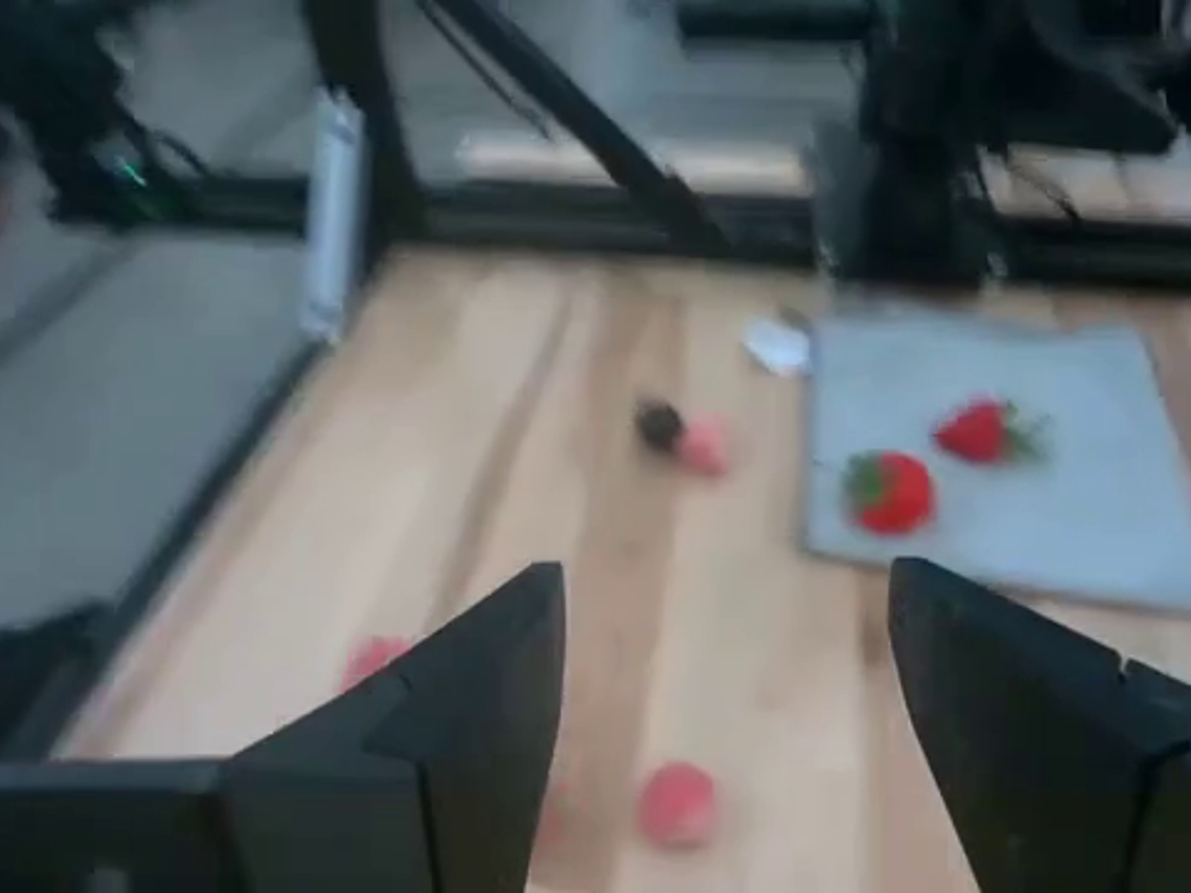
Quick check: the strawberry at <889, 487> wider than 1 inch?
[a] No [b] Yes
[b] Yes
